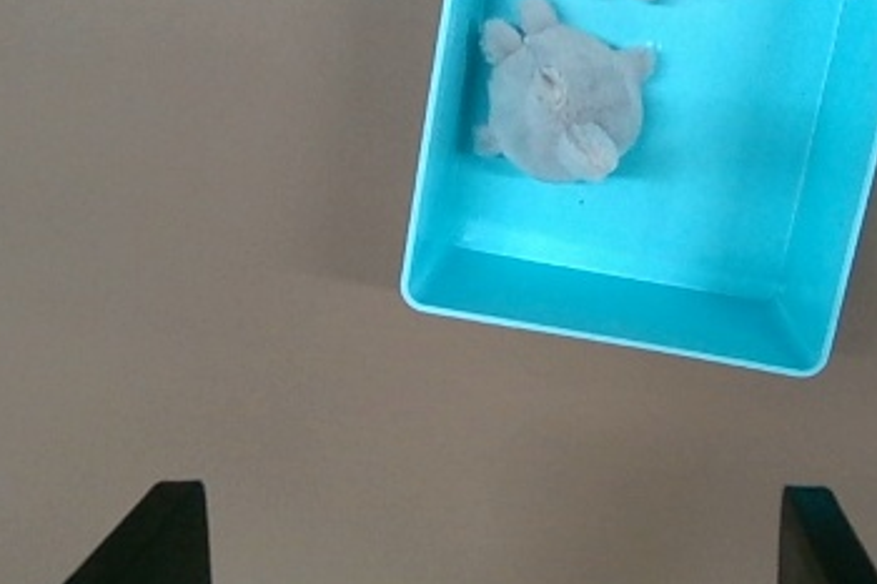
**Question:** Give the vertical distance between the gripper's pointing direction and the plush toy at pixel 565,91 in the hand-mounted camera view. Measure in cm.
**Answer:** Up 7.6 centimeters.

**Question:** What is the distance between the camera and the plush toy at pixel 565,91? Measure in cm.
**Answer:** Around 54.2 centimeters.

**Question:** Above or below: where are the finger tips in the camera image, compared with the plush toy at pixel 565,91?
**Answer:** Below.

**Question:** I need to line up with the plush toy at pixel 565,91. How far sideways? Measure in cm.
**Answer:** Right 1.6 centimeters.

